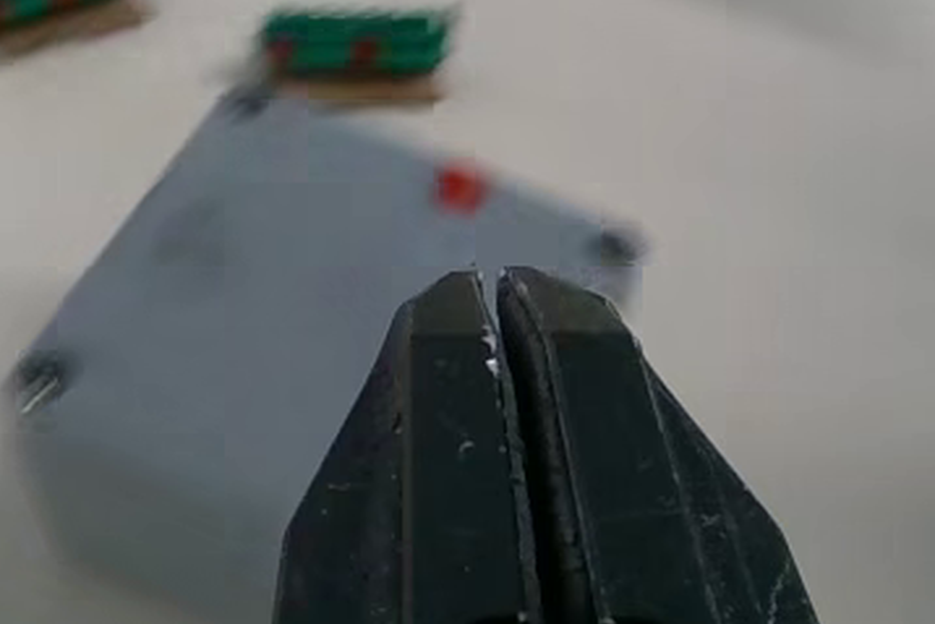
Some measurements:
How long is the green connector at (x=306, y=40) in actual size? 4.5 centimetres.
